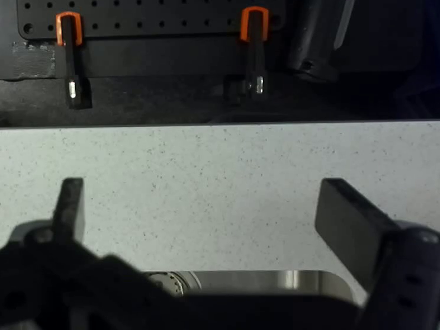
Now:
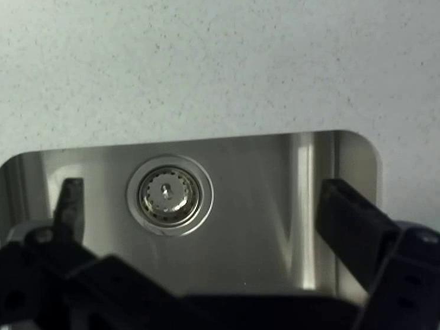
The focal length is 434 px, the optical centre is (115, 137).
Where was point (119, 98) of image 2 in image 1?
[116, 230]
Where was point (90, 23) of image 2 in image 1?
[94, 162]
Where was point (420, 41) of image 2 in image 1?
[393, 195]
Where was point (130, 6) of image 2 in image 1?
[131, 149]
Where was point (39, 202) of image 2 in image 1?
hidden
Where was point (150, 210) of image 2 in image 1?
hidden
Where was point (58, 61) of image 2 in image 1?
hidden
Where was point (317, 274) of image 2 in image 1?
out of view
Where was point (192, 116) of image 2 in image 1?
[183, 249]
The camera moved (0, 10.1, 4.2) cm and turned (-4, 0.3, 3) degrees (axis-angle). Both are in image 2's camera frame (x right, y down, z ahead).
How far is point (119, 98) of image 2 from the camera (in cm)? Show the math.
Match in image 1: (116, 230)
Lens distortion: small
Without the rotation = (116, 230) rotated by (4, -0.3, -3) degrees = (118, 199)
Parallax in y = 199 - 98 = 101 px
Pixels from centre = 199 - 137 = 62 px
Depth = (focal length · move down - pixels from centre · move ahead) / parallax = (434 · 10.1 - 62 · 4.2) / 101 = (4383.4 - 260.4) / 101 = 4123 / 101 = 40.8 cm
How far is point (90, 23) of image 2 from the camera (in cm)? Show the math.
Match in image 1: (94, 162)
Lens distortion: small
Without the rotation = (94, 162) rotated by (4, -0.3, -3) degrees = (92, 133)
Parallax in y = 133 - 23 = 110 px
Pixels from centre = 133 - 137 = -4 px
Depth = (focal length · move down - pixels from centre · move ahead) / parallax = (434 · 10.1 - (-4) · 4.2) / 110 = (4383.4 - (-16.8)) / 110 = 4400.2 / 110 = 40.0 cm
